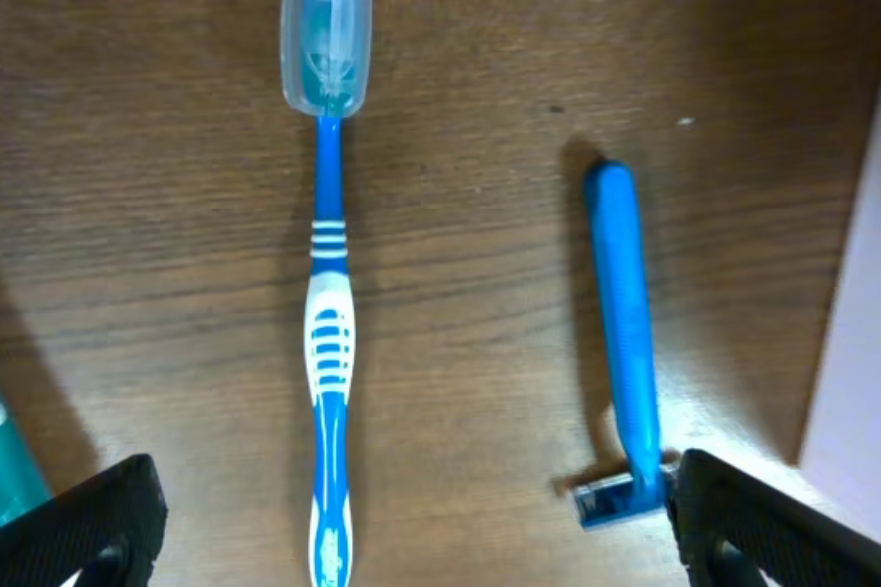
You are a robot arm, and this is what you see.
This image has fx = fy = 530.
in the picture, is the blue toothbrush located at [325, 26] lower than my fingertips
no
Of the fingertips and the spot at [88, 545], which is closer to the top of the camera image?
the fingertips
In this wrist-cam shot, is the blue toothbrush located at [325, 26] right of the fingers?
no
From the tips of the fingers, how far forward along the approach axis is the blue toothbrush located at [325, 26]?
approximately 4.9cm
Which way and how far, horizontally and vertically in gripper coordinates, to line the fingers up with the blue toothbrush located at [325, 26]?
left: 1.9cm, up: 7.4cm
